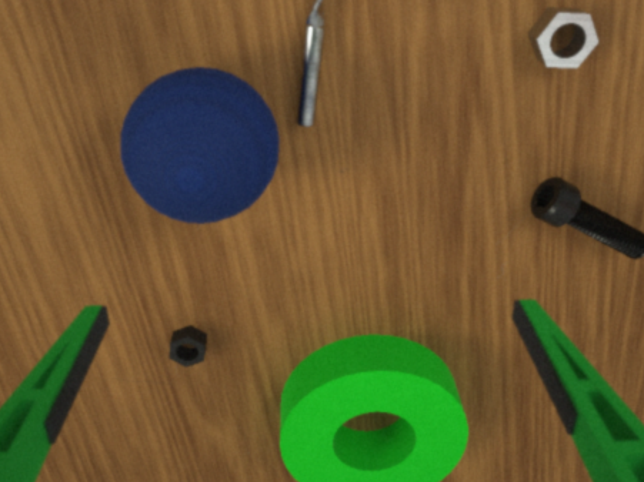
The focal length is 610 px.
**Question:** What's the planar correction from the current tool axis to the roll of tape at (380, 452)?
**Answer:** right 0.028 m, down 0.128 m

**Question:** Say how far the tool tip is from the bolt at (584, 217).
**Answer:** approx. 0.118 m

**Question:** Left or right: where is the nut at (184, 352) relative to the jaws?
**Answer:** left

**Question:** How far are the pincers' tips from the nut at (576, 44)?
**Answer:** approx. 0.119 m

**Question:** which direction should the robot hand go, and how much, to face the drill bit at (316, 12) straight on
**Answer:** right 0.002 m, up 0.047 m

